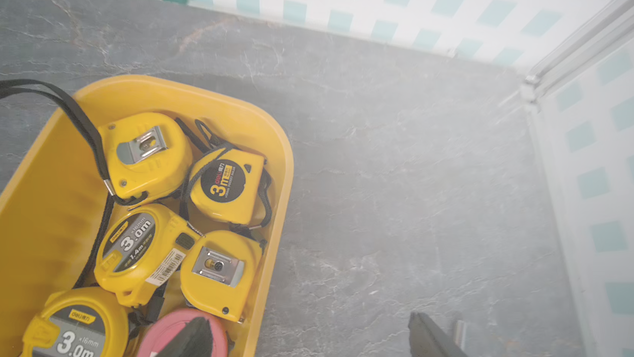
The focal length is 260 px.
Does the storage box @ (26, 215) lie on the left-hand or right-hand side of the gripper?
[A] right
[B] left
B
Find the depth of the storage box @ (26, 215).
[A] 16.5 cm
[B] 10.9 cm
A
